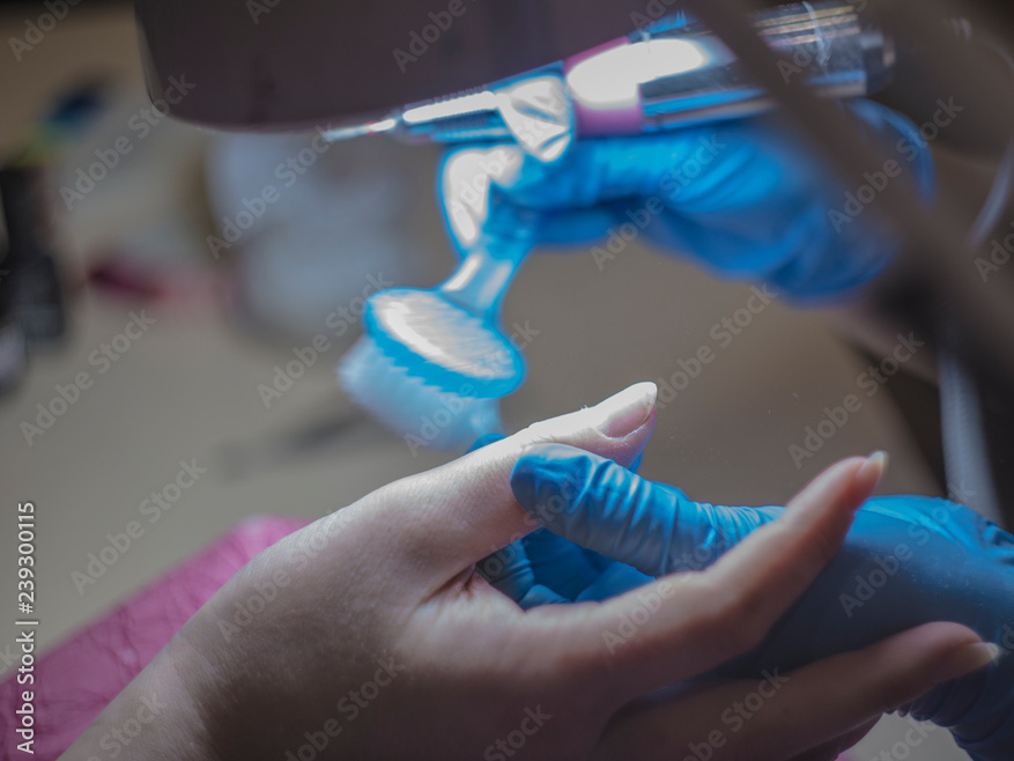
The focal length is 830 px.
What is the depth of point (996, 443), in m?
0.20
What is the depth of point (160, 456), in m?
0.32
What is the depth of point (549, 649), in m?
0.17
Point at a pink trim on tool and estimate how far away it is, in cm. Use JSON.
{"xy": [602, 113], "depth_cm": 21.8}
